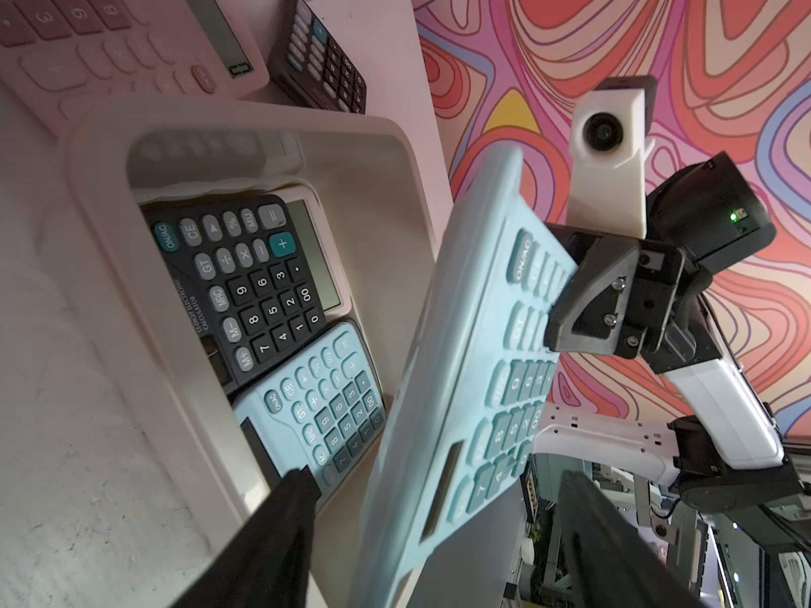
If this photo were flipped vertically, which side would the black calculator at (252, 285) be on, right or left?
left
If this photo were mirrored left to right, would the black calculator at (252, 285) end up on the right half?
yes
